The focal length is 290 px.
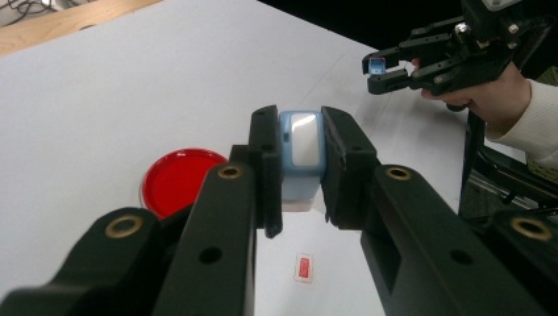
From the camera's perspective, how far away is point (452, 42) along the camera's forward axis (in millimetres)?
299

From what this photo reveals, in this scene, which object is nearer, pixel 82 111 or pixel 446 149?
pixel 82 111

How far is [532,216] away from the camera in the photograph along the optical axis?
0.210 feet

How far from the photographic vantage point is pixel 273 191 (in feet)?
0.287

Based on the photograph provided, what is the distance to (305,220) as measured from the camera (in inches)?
9.61

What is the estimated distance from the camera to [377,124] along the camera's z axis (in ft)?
1.139

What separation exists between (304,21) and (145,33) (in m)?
0.263

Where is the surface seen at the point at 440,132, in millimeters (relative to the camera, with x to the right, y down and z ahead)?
(204, -33, 361)

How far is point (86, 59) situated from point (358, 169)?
36.8 cm

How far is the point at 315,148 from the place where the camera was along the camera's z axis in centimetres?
10.2

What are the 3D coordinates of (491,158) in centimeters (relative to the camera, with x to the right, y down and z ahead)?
(54.7, 0.1, 73.0)

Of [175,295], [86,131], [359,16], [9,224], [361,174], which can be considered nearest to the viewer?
[175,295]

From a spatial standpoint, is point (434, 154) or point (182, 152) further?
point (434, 154)

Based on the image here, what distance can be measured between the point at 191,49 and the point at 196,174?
22.0 centimetres

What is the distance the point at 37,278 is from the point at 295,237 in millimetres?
176

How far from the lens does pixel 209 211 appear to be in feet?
0.210

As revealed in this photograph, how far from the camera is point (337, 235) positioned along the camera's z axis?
0.241 metres

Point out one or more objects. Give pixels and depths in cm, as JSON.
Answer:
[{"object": "small light-blue case", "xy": [300, 146], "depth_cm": 10.2}]
